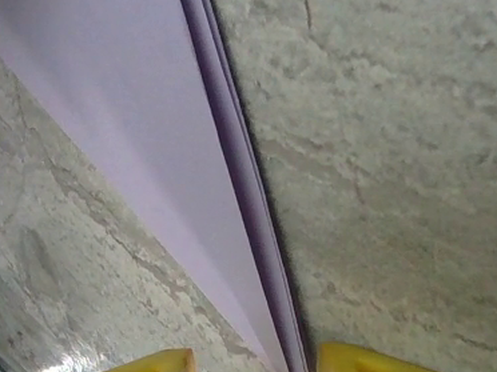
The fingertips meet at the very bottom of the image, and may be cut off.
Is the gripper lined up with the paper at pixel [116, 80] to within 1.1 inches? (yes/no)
No
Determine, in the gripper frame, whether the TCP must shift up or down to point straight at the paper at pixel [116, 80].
Go up.
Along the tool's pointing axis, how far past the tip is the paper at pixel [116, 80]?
About 1.7 inches, forward only.
